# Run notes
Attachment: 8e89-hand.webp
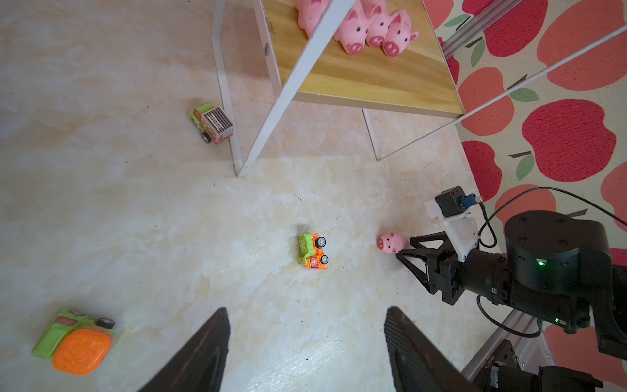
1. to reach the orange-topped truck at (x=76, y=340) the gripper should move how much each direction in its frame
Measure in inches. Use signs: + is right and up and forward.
[-6.7, -3.1, +1.6]
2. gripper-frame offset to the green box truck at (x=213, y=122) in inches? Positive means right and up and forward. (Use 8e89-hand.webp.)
[-4.3, +1.6, +8.0]
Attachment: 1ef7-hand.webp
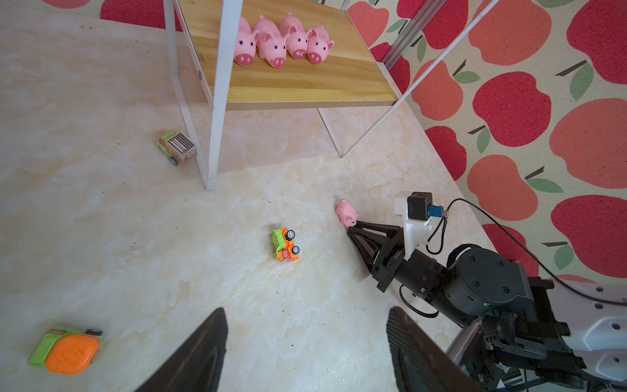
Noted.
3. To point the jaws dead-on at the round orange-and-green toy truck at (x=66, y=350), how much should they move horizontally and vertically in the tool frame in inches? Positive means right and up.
[-8.0, -4.2]
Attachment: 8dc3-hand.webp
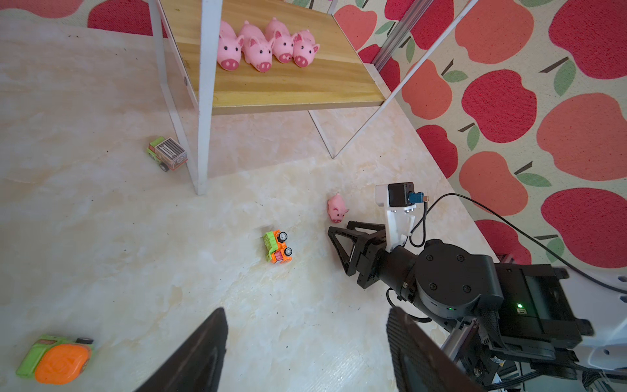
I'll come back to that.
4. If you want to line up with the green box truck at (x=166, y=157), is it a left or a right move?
left
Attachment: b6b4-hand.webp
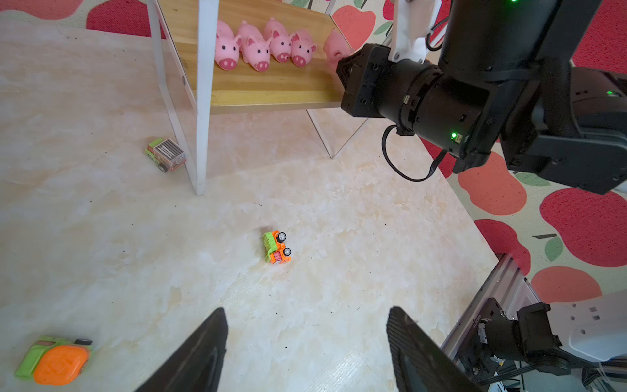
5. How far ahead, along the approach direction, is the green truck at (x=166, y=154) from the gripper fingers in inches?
8.9
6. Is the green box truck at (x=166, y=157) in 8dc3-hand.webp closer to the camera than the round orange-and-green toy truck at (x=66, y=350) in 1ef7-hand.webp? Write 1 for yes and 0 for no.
0
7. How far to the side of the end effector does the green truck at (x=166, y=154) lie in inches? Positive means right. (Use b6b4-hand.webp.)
-7.5
